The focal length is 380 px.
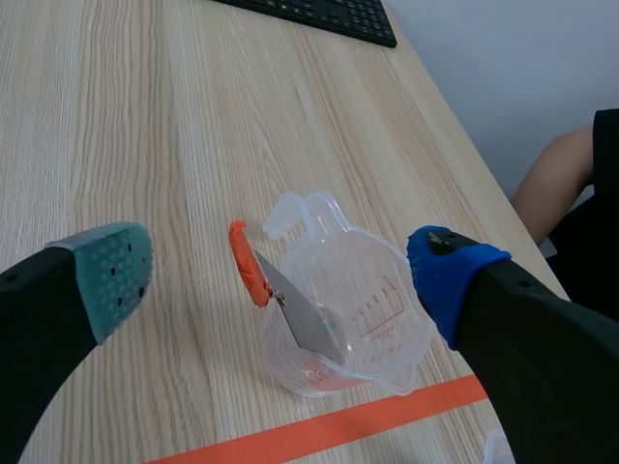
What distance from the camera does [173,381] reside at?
0.759 feet

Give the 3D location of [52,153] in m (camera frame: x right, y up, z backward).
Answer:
(-0.199, 0.058, -0.284)

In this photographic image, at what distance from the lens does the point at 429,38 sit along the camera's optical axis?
68.8 centimetres

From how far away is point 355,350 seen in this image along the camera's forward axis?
28.0 centimetres

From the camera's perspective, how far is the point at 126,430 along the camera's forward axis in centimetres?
20.9

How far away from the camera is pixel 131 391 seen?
22.0 centimetres

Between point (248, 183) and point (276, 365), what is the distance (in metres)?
0.164

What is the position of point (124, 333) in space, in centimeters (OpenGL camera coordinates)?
(-12.0, -6.5, -23.6)

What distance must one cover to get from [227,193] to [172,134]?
7.6cm

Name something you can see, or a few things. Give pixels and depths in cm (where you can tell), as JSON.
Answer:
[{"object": "thin metal sheet", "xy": [303, 318]}, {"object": "cup", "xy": [354, 323], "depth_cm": 28.6}]

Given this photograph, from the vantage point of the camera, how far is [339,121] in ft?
1.446

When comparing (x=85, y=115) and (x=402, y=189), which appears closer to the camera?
(x=85, y=115)

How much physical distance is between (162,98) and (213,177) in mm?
101

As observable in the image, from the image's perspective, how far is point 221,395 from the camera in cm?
23.7

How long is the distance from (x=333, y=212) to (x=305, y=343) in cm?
8.7

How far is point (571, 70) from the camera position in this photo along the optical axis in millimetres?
636

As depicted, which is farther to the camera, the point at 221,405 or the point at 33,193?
the point at 33,193

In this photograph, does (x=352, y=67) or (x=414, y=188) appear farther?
(x=352, y=67)
